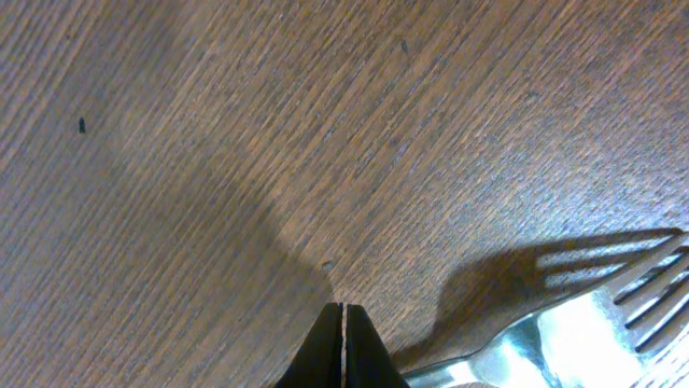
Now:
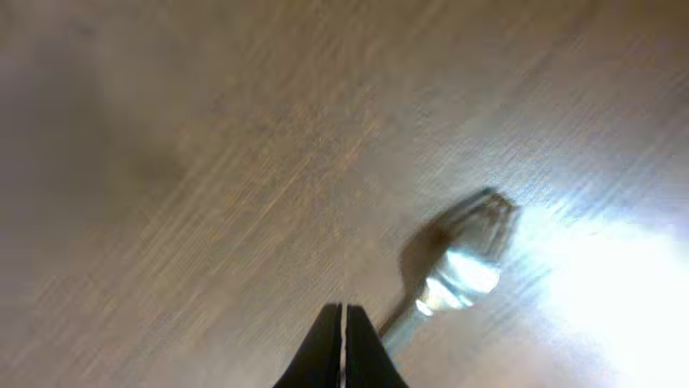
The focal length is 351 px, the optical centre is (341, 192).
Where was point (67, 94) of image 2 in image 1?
[45, 213]
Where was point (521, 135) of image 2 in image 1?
out of view
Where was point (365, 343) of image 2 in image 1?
on the gripper
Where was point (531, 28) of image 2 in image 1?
out of view
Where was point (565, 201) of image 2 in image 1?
out of view
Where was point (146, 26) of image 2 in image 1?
[157, 112]
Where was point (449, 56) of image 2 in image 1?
[659, 141]
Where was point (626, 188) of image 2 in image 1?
out of view
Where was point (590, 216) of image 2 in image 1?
out of view
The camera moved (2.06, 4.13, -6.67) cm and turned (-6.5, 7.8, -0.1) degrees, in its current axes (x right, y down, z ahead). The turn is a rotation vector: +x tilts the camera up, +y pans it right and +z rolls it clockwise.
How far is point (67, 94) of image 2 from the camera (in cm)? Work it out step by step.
Match in image 1: (45, 213)
Lens distortion: small
With the camera's turn undone = (45, 213) rotated by (6.5, -7.8, 0.1) degrees = (-48, 173)
Disparity in x = -48 - 67 = -115 px
Pixels from centre = -48 - 341 = -389 px
Depth = (focal length * move right - pixels from centre * move ahead) / disparity = (351 * 2.06 - (-389) * (-6.67)) / (-115) = (723.06 - 2594.63) / (-115) = -1871.57 / (-115) = 16.3 cm
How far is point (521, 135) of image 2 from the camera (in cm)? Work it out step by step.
Match in image 1: out of view, so can't triangulate
Depth by eye ~ 17.9 cm
